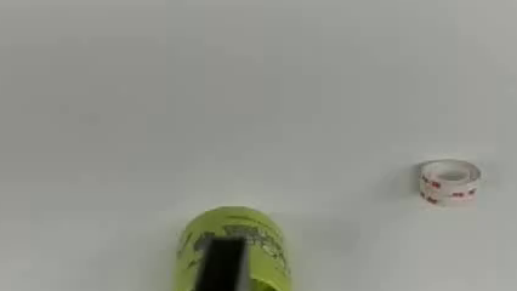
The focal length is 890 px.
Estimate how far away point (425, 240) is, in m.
0.693
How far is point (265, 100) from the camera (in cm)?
62.8
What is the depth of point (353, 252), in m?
0.690
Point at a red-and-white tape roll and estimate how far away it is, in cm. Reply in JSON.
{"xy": [448, 176], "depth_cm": 65.4}
